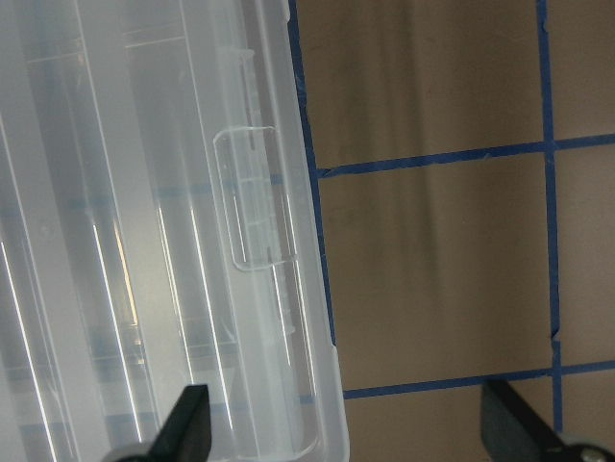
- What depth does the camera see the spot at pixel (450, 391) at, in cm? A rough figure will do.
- 48cm
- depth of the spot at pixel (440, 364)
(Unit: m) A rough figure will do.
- 0.48m
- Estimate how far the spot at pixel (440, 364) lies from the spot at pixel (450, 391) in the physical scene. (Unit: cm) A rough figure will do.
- 3cm
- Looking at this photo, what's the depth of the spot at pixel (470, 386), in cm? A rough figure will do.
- 48cm
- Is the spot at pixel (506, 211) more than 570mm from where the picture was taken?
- no
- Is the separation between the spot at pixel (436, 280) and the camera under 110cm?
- yes
